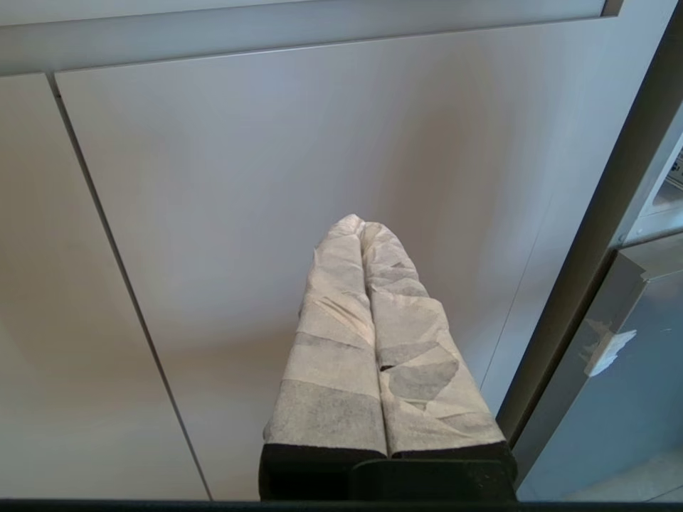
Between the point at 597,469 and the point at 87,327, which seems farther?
the point at 597,469

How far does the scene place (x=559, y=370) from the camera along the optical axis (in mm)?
735

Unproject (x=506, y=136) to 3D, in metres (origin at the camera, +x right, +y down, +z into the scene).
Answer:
(0.153, -0.111, 0.437)

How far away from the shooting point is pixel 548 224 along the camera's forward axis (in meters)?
0.564

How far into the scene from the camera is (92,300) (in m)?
0.364

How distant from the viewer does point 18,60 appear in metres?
0.255

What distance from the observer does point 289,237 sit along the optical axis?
1.330ft

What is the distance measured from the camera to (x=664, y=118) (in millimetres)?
515

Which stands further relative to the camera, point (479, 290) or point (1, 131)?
point (479, 290)

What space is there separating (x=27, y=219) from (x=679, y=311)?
2.533 ft

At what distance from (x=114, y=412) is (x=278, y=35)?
386mm

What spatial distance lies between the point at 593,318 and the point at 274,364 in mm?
450

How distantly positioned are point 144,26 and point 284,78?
93 millimetres

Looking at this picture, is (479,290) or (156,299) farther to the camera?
(479,290)

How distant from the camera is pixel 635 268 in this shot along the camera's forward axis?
579mm

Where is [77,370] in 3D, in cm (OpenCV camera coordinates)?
(-23.8, 10.4, 40.2)

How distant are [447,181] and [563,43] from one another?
0.478ft

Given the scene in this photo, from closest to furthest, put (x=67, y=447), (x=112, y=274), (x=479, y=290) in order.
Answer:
1. (x=112, y=274)
2. (x=67, y=447)
3. (x=479, y=290)

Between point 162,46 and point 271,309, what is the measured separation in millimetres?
253

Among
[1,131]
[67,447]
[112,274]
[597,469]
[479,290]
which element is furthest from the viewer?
[597,469]

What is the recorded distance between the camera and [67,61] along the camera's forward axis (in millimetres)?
266

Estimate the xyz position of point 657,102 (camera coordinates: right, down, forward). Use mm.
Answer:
(341, -166, 513)

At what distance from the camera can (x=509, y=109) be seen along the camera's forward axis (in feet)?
1.366
